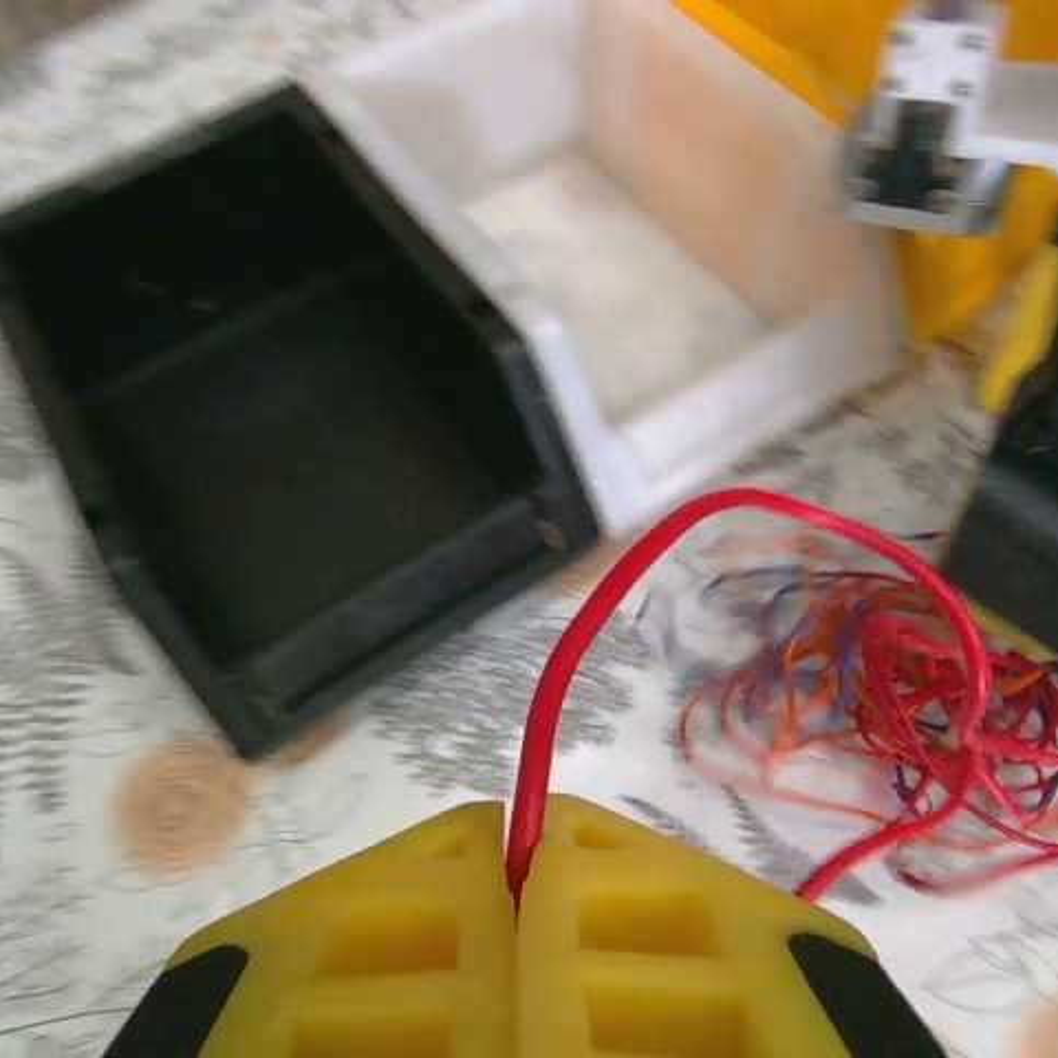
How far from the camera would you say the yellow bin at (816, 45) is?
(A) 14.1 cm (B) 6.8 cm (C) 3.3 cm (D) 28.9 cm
D

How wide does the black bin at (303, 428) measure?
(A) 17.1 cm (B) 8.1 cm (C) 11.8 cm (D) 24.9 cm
C

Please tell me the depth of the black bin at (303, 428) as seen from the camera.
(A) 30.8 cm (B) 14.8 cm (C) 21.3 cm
A

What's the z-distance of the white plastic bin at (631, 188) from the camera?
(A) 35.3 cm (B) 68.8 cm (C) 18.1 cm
A

